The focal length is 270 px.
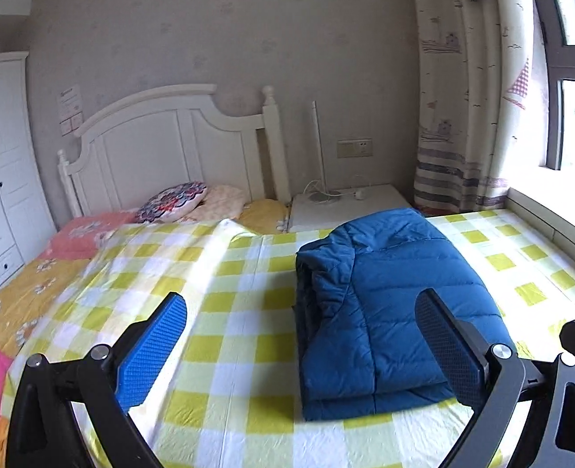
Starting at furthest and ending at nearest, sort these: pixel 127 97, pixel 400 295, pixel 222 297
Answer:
pixel 127 97
pixel 222 297
pixel 400 295

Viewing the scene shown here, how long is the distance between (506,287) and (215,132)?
1.308 metres

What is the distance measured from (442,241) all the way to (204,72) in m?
1.309

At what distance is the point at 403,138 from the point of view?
123.7 centimetres

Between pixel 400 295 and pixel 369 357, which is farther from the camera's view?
pixel 400 295

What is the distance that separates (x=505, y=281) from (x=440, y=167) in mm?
703

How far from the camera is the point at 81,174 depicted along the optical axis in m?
1.401

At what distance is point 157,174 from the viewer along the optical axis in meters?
1.371

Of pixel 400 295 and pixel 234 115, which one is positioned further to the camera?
pixel 234 115

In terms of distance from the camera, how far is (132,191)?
1426 millimetres

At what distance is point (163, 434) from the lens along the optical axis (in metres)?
0.261

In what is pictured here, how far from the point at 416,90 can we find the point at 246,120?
0.866 meters

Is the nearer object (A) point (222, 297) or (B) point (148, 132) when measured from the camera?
(A) point (222, 297)

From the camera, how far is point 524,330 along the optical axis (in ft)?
0.948

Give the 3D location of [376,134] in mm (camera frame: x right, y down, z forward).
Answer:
(438, -489, 1244)

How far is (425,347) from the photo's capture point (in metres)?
0.245

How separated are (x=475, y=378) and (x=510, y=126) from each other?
2.547 ft

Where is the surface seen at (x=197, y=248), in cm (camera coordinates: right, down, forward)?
(-20.7, 3.4, 60.3)

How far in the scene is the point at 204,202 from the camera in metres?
1.185

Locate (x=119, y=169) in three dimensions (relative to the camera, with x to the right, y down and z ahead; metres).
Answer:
(-1.000, -0.363, 1.374)

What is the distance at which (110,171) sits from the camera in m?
1.381

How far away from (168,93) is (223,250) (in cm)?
101.2

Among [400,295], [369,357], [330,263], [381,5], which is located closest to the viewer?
[369,357]
